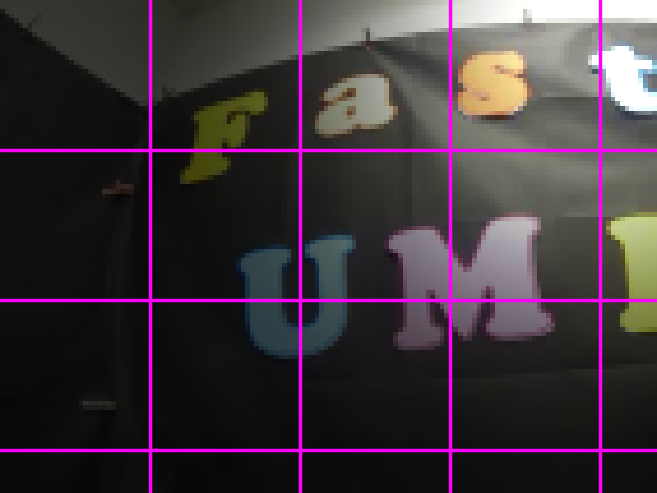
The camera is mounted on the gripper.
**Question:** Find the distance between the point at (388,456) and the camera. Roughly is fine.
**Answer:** 87 centimetres.

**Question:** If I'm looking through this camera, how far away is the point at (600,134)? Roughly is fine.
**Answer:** 99 centimetres.

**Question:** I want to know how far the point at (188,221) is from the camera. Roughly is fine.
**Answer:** 130 centimetres.

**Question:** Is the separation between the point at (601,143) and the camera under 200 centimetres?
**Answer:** Yes.

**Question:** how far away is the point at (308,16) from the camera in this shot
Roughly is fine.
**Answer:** 185 centimetres.

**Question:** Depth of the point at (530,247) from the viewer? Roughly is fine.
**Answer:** 92 centimetres.

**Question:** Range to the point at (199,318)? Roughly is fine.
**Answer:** 117 centimetres.

